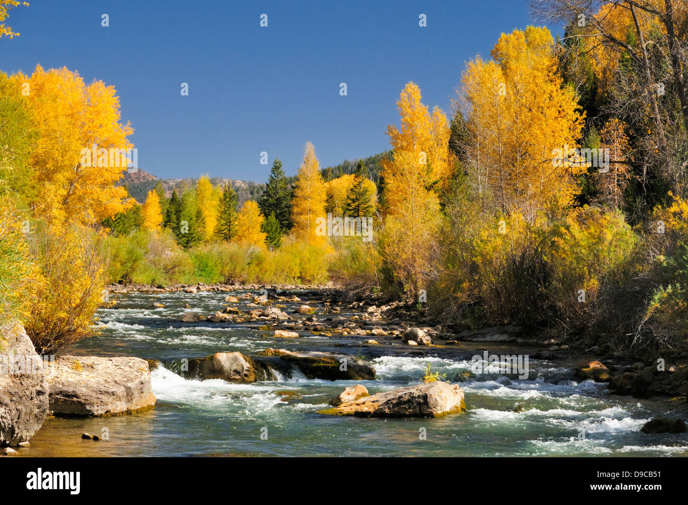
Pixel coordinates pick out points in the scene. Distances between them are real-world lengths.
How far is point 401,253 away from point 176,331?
10.4 m

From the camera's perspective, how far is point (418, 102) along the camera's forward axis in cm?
3862

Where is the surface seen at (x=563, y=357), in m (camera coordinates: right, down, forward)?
(5.34, 2.56, 13.36)

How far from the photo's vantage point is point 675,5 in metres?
17.1

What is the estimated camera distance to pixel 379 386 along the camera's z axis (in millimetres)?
10977

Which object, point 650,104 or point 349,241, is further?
point 349,241

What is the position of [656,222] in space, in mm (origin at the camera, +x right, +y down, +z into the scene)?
(7249, -700, 12758)

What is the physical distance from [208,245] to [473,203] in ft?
111

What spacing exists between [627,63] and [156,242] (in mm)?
30723

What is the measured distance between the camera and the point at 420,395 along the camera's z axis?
28.8ft

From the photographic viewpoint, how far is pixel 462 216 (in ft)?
64.5

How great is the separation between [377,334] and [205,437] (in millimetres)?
10586

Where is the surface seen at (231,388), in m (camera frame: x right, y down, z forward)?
(-2.16, 2.62, 10.58)

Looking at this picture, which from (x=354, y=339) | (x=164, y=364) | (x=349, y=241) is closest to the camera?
(x=164, y=364)

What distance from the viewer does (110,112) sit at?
36.5 meters

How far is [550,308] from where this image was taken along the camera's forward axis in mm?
16438

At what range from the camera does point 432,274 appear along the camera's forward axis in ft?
72.8

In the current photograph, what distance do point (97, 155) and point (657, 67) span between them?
3130cm

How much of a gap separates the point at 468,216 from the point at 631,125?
38.1ft

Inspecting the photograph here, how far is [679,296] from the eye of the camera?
9.88 meters

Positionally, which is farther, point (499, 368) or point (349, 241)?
point (349, 241)
